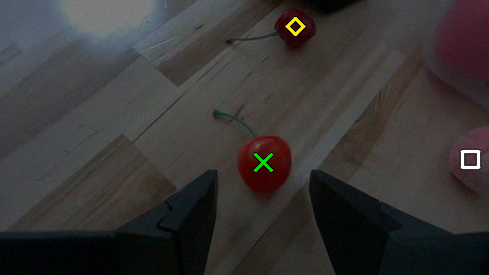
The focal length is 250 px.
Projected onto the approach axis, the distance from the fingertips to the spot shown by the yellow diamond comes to 57 mm.
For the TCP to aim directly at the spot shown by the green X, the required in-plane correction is 3 mm left and 11 mm up.
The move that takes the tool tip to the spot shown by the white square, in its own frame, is 89 mm right, 10 mm up and 3 mm forward.
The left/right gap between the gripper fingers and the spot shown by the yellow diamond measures 18 mm right.
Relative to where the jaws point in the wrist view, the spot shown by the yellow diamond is 68 mm up.
